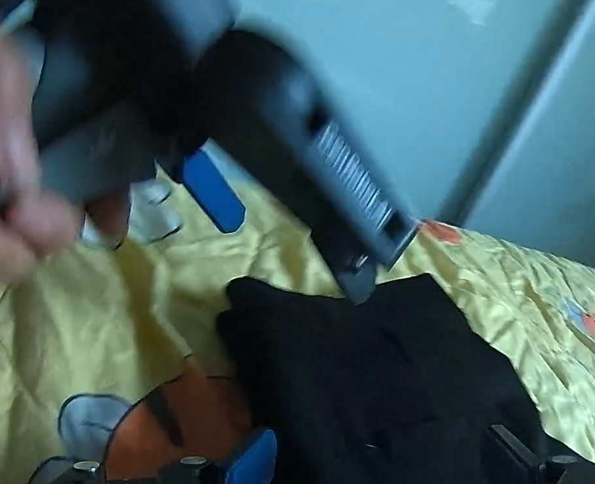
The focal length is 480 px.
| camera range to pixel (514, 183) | 39.8 in |
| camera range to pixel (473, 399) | 9.5 in |
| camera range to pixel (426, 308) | 11.6 in |
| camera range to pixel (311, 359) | 8.8 in |
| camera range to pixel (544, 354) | 13.6 in |
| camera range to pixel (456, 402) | 9.2 in |
